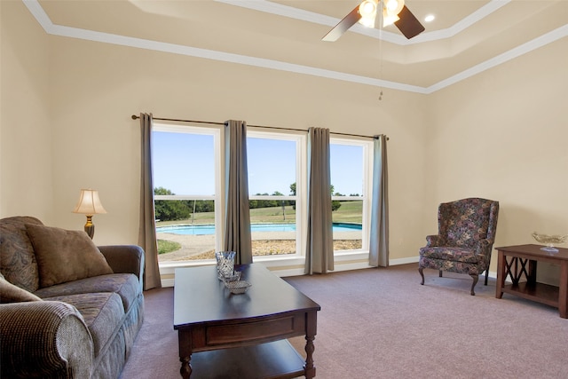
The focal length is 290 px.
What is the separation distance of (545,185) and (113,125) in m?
5.42

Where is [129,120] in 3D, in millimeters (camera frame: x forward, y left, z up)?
(3672, 1943, 868)

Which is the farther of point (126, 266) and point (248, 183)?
point (248, 183)

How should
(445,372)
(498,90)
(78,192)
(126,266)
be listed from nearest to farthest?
(445,372) < (126,266) < (78,192) < (498,90)

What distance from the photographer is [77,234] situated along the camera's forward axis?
241 centimetres

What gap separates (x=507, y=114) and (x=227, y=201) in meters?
4.04

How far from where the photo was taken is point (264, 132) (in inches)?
169

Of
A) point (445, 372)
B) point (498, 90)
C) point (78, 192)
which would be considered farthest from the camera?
point (498, 90)

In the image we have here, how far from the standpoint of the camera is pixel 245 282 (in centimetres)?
213

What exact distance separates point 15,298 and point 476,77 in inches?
222

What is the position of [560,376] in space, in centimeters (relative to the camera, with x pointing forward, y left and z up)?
(191, -180, -122)

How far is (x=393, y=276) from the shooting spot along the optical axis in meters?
4.29

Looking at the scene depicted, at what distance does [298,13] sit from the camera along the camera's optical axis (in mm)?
3584

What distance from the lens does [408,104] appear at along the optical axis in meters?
5.18

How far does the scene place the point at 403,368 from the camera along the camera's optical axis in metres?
1.98

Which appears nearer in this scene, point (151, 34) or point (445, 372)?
point (445, 372)

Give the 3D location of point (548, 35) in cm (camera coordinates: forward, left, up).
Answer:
(359, -325, 189)

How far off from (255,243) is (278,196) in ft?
2.59

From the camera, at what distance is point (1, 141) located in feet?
8.12

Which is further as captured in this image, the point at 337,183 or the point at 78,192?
the point at 337,183

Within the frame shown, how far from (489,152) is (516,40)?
4.81 feet

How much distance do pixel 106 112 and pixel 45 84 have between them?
0.63m

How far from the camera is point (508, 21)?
134 inches
